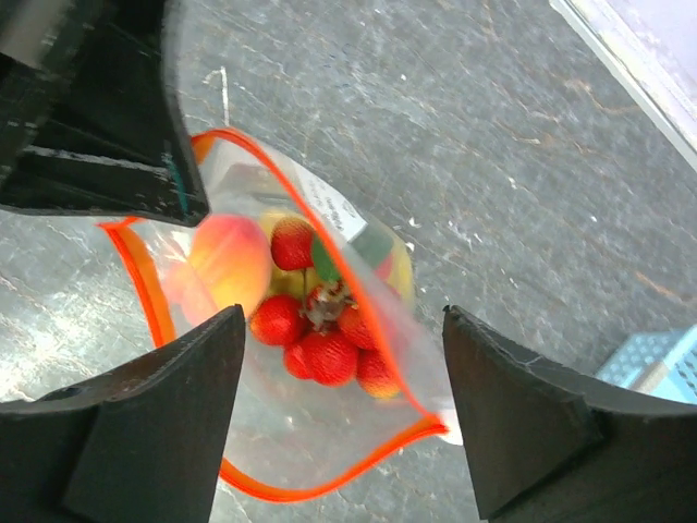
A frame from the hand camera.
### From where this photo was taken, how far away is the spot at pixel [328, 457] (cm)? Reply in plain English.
The z-distance from the camera to the spot at pixel [328, 457] is 38.6 centimeters.

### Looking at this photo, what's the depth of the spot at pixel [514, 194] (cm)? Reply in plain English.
Seen from the camera, the spot at pixel [514, 194] lies at a depth of 46.4 centimeters.

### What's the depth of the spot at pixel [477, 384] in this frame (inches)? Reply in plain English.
Looking through the camera, the spot at pixel [477, 384] is about 4.4 inches away.

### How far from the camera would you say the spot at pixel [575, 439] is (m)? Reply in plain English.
From the viewpoint of this photo, the spot at pixel [575, 439] is 0.064 meters away.

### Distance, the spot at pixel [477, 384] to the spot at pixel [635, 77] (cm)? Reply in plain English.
The spot at pixel [635, 77] lies at a distance from the spot at pixel [477, 384] of about 58.3 centimeters.

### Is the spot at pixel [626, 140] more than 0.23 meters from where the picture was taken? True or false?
True.

